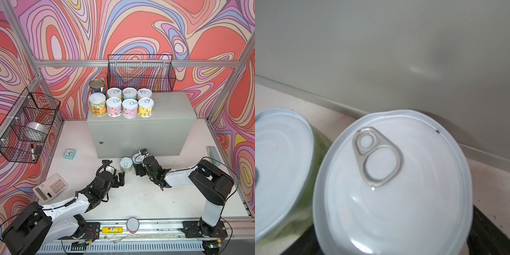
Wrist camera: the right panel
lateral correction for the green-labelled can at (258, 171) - Left
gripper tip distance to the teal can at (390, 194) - 4 cm
